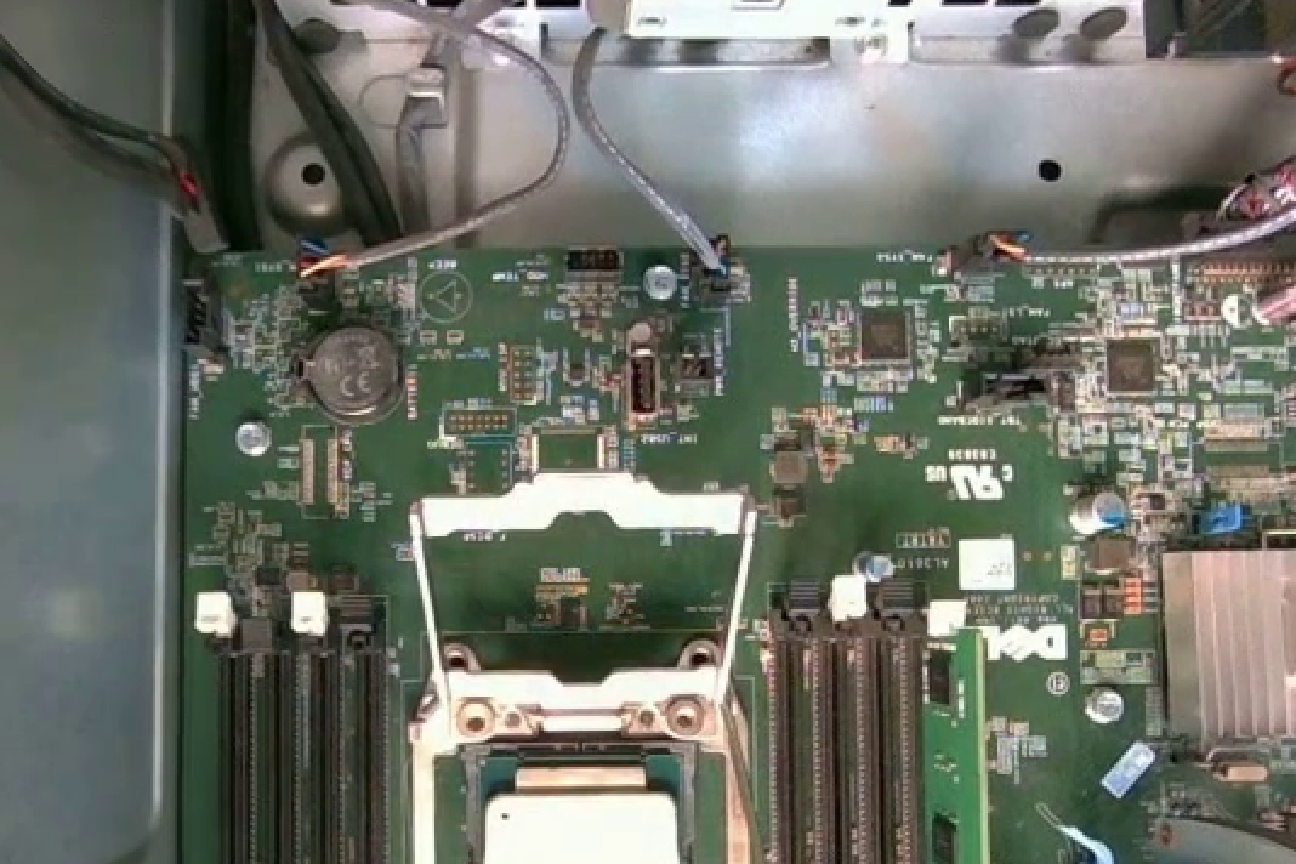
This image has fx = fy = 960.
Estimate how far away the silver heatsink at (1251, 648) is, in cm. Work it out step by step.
Actual size: about 4.1 cm
Edge pixels: (1251, 552), (1251, 736)
Size in the image = 736 - 552 = 184 px
Distance = focal length * actual size / size in the image = 960 * 4.1 / 184 = 21.4 cm
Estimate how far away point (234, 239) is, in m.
0.234
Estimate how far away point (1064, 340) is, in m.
0.223
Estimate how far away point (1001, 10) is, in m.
0.234
